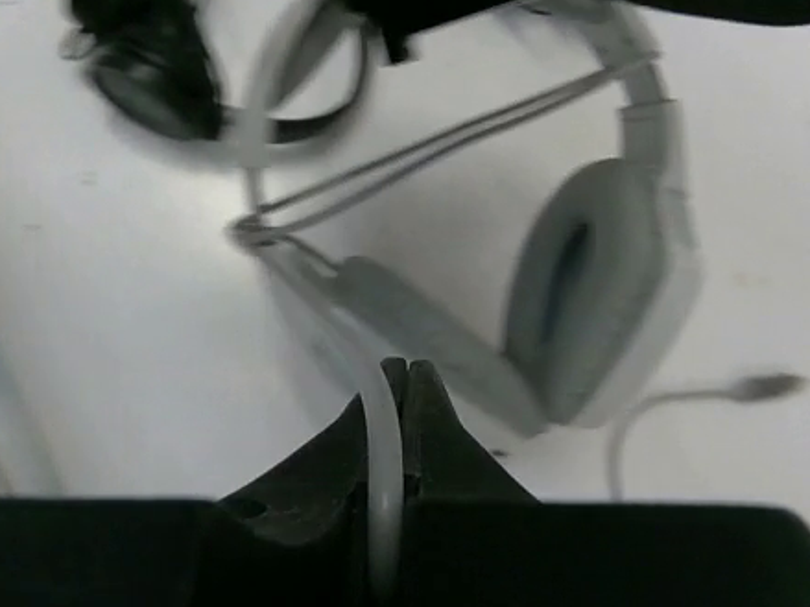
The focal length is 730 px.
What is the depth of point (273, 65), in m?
0.274
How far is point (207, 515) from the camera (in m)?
0.034
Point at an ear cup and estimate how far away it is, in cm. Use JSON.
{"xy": [589, 277], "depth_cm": 30.8}
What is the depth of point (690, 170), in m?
0.503
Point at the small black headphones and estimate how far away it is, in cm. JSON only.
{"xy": [133, 8], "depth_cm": 38.7}
